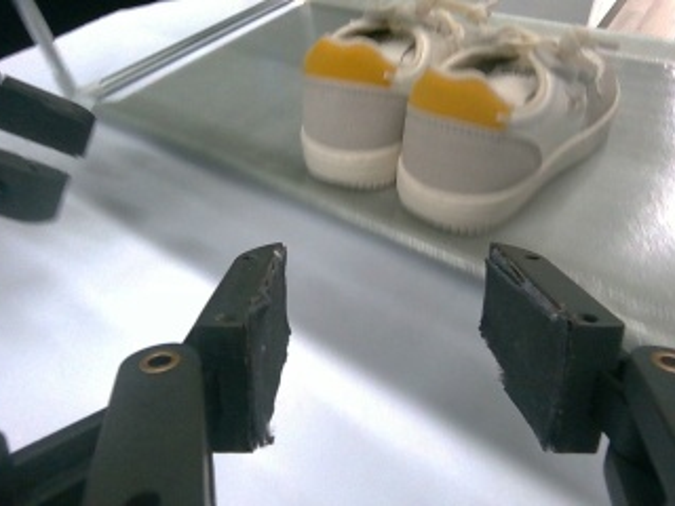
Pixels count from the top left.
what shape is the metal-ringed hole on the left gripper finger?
it's round.
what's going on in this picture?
a black gripper is open in front of a pair of light grey and white sneakers with yellow heels, sitting on a greyish shelf or rack above a white surface.
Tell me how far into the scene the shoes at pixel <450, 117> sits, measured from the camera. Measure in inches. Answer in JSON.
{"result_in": 7.2}
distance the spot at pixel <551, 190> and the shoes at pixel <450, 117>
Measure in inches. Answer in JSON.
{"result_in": 3.1}
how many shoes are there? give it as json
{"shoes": 2}
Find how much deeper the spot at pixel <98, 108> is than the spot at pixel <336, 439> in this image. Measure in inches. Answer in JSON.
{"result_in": 6.7}
